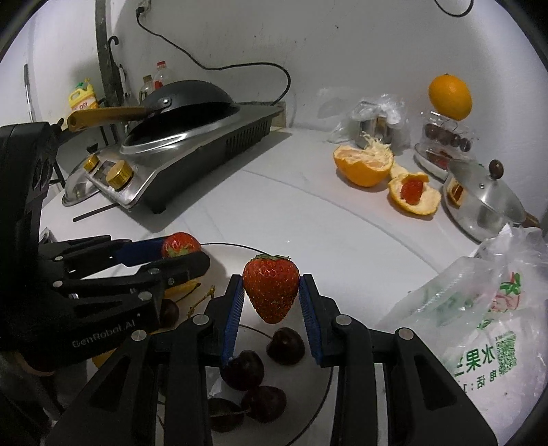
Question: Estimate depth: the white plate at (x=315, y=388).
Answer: Close to 10cm.

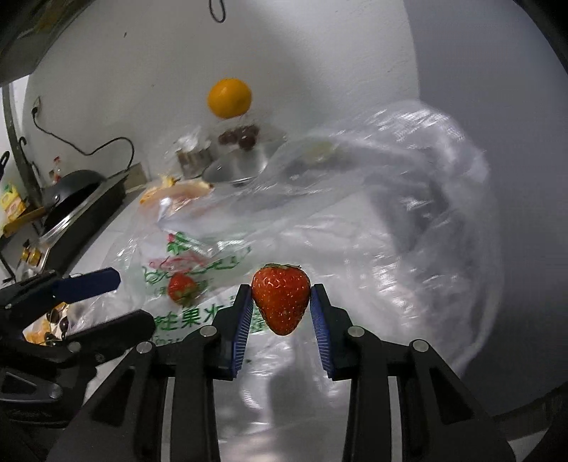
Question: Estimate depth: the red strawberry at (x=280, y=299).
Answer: Close to 11cm.

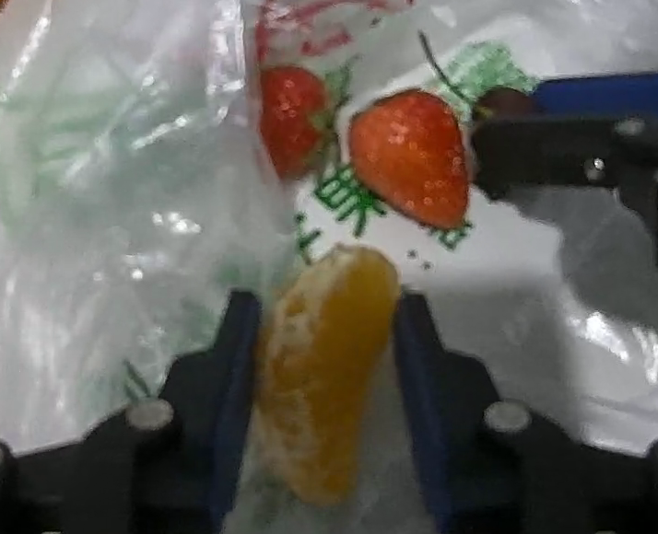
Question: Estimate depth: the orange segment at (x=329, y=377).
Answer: Close to 11cm.

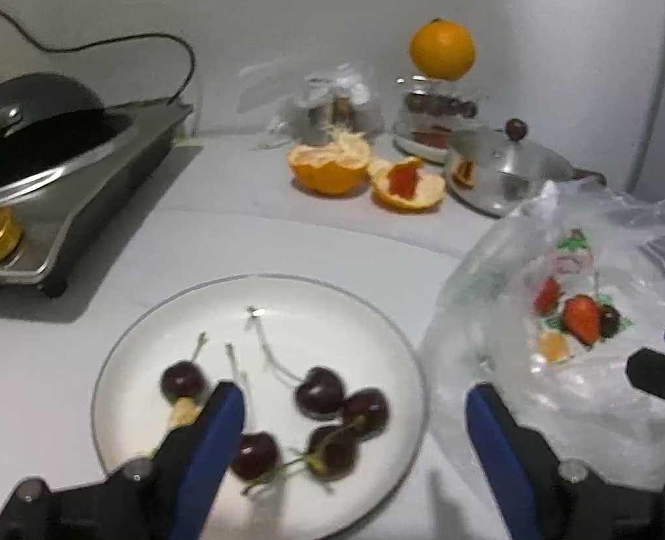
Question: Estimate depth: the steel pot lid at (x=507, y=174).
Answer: Close to 41cm.

